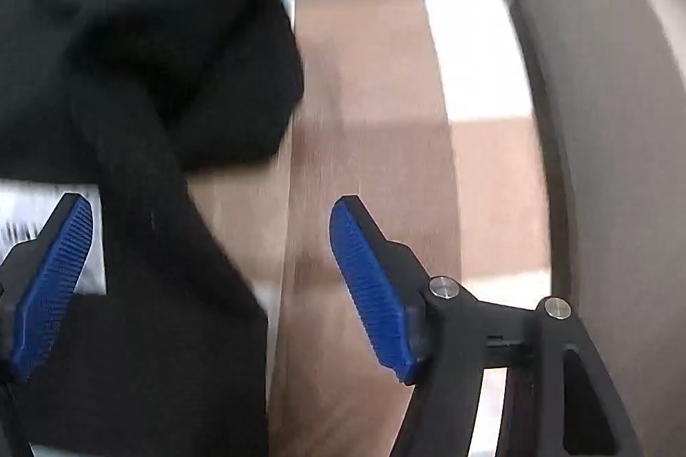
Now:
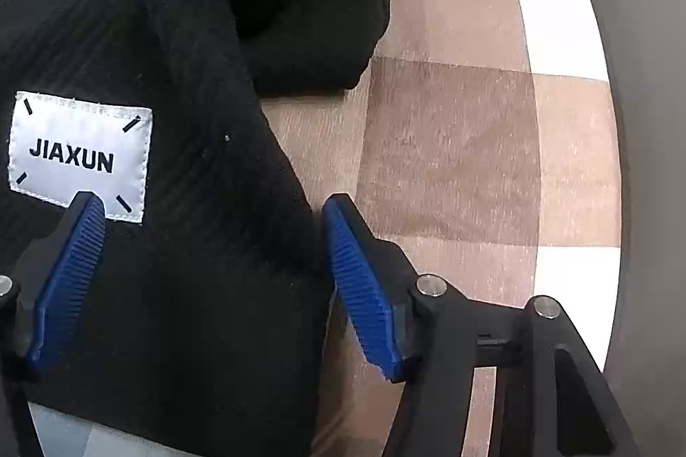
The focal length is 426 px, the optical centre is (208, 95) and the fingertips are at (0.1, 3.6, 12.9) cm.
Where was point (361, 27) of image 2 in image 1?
[275, 98]
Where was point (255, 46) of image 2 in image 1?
[178, 127]
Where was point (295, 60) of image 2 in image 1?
[216, 136]
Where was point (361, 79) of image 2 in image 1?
[282, 144]
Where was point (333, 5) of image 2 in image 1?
[248, 83]
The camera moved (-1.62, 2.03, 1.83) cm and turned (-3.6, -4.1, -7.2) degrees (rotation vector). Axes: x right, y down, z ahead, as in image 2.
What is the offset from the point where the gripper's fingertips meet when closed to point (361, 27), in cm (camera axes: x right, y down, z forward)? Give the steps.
Same point in image 1: (275, 98)
Lens distortion: too large to triangulate
Depth ≈ 15.2 cm
Right of the camera ≈ 5.8 cm
Down from the camera ≈ -2.6 cm
From the fingertips = (right, down, depth) − fingertips = (5.8, -2.6, 15.2) − (0.1, 3.6, 12.9) = (5.7, -6.2, 2.3) cm
Would the fingertips close on that exact spot? no
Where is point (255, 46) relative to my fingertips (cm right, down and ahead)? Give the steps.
Same point in image 1: (178, 127)
Lens distortion: small
With the camera's turn undone = (178, 127) rotated by (3.6, 4.1, 7.2) degrees = (206, 98)
Disparity in y = 98 − 46 = 52 px
Pixels from centre = 98 − 95 = 3 px
Depth = (focal length × move down − pixels from centre × move ahead) ÷ disparity = (426 × 2.03 − 3 × 1.83) ÷ 52 = (864.78 − 5.49) ÷ 52 = 859.29 ÷ 52 = 16.5 cm
Right of the camera = (x − centre x) × depth ÷ focal length = (255 − 208) × 16.5 ÷ 426 = 1.8 cm
Down from the camera = (y − centre y) × depth ÷ focal length = (46 − 95) × 16.5 ÷ 426 = -1.9 cm
From the fingertips = (right, down, depth) − fingertips = (1.8, -1.9, 16.5) − (0.1, 3.6, 12.9) = (1.7, -5.5, 3.6) cm
Would the fingertips close on that exact spot? no
